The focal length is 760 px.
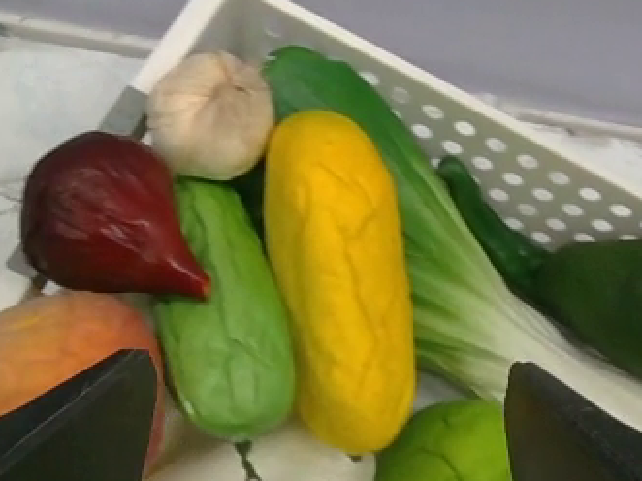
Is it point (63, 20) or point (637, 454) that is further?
point (63, 20)

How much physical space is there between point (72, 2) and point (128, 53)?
0.034 m

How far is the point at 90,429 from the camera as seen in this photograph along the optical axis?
0.115 m

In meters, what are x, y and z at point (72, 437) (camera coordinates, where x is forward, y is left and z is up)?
(0.108, 0.035, -0.028)

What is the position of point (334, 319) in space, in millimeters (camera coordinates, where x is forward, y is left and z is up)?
(248, -5, -26)

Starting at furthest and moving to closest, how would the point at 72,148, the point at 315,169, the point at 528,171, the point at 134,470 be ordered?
the point at 528,171, the point at 315,169, the point at 72,148, the point at 134,470

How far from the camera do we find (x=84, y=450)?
11.3 cm

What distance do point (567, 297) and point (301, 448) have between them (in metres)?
0.129

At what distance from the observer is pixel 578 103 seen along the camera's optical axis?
41.2 cm

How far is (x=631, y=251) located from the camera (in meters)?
0.301

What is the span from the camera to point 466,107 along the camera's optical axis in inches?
12.07

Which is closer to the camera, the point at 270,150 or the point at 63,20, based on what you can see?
the point at 270,150

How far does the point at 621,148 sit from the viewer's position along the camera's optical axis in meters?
0.413

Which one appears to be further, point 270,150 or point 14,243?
point 14,243

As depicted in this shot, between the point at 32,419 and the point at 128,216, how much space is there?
0.412 feet

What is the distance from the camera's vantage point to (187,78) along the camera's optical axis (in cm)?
27.2

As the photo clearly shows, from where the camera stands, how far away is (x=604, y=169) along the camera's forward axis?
30.6cm

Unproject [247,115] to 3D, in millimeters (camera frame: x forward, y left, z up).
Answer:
(271, 26, 43)

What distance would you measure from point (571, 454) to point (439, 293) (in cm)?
19.7

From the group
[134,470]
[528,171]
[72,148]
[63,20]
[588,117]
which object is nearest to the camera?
[134,470]

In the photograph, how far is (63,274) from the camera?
227 mm

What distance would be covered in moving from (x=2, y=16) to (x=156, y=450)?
255 mm

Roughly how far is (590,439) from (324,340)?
155 mm
